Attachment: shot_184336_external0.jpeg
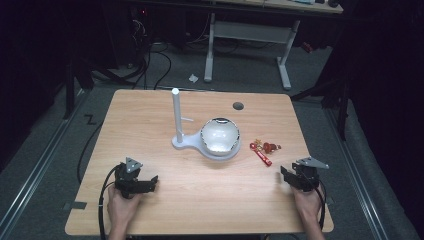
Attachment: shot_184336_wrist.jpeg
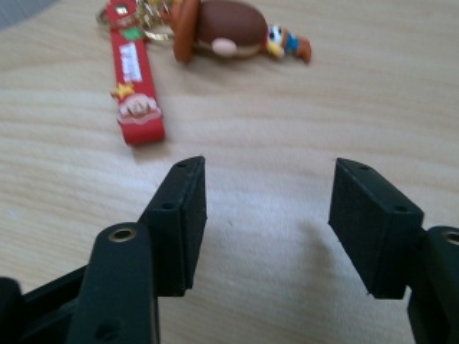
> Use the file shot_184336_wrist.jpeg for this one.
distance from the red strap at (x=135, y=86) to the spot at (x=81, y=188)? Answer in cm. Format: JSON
{"result_cm": 5.1}
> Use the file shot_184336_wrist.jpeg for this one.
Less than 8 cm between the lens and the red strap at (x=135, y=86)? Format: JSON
{"result": false}
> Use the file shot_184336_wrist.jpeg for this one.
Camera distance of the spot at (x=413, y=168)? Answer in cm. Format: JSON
{"result_cm": 13.1}
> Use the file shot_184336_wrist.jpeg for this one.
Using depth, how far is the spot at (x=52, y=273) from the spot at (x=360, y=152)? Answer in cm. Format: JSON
{"result_cm": 13.0}
